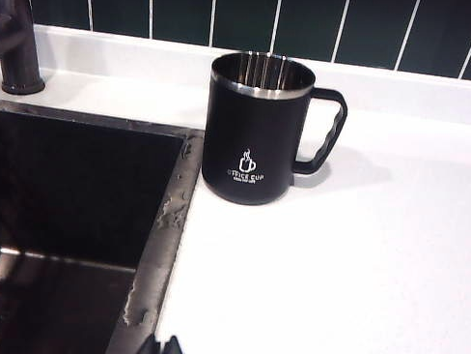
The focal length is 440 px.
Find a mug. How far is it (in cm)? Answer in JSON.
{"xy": [262, 92], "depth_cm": 32.4}
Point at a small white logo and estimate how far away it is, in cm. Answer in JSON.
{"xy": [246, 163], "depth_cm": 35.9}
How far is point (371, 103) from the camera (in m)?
0.559
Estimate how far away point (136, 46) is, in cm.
55.9
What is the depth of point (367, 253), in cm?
34.9
